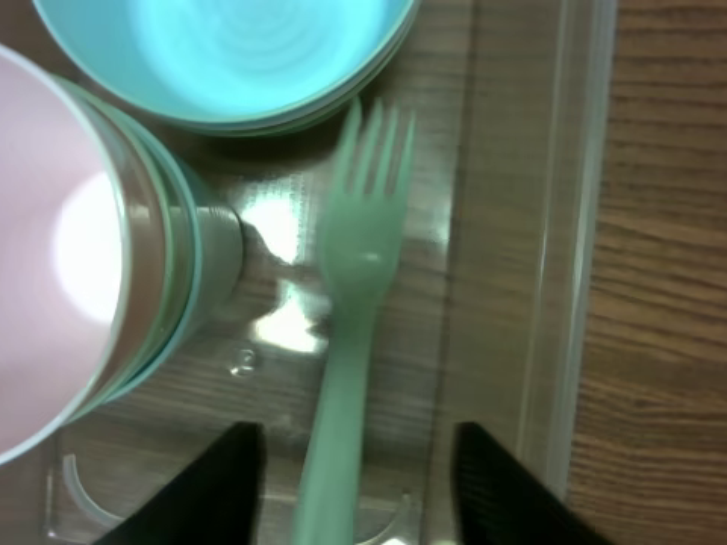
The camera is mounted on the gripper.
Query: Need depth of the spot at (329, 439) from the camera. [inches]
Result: The spot at (329, 439) appears at a camera distance of 7.9 in.
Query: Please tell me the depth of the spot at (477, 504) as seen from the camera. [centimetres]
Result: Along the camera's viewing axis, the spot at (477, 504) is 7.7 cm out.
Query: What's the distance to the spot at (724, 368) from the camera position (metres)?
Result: From the viewpoint of this photo, the spot at (724, 368) is 0.201 m away.
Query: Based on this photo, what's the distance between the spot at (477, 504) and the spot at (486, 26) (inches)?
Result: The vector from the spot at (477, 504) to the spot at (486, 26) has a length of 7.3 in.
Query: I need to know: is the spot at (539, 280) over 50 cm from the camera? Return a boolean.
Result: False
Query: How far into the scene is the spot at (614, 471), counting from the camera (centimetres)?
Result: The z-distance from the camera to the spot at (614, 471) is 20.2 cm.
